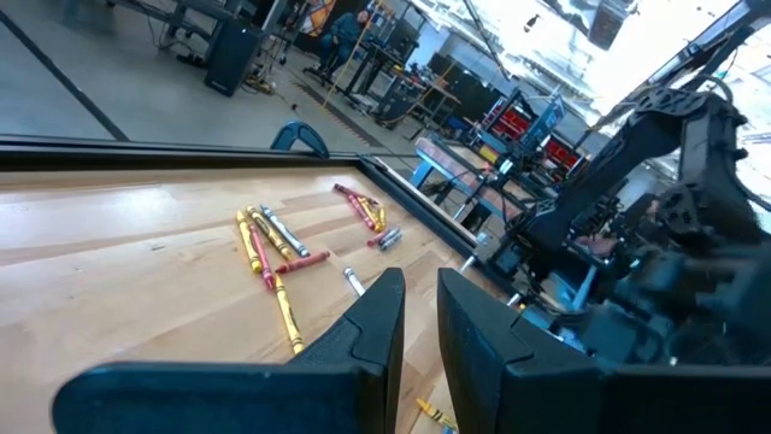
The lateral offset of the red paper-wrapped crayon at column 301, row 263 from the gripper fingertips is 4.1 inches left.
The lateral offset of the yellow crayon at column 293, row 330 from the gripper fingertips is 3.6 inches left.
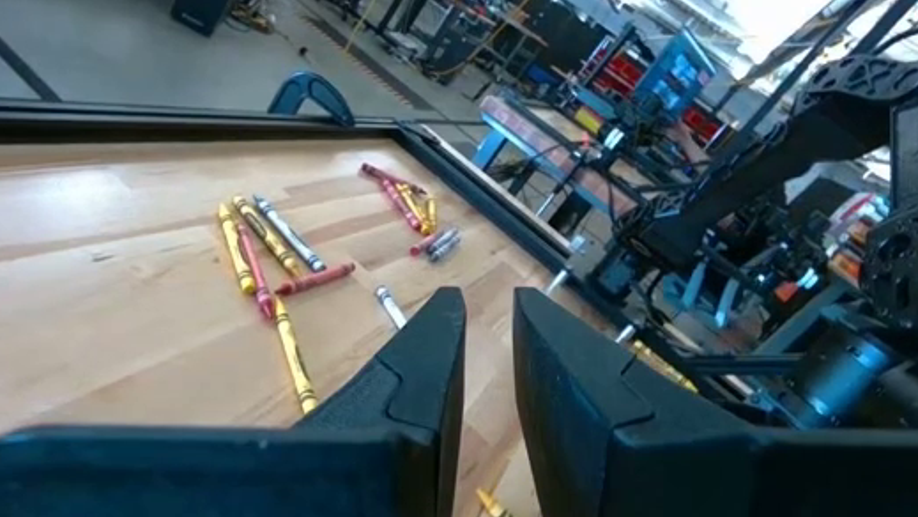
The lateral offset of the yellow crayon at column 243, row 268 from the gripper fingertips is 5.7 inches left.
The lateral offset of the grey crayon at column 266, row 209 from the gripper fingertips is 6.0 inches left.
